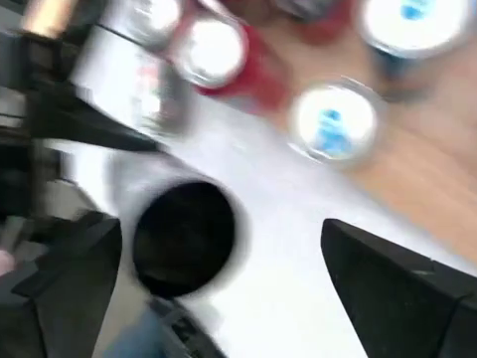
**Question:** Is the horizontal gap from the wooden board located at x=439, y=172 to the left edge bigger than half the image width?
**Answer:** Yes

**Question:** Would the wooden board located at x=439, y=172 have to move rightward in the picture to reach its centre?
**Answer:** No

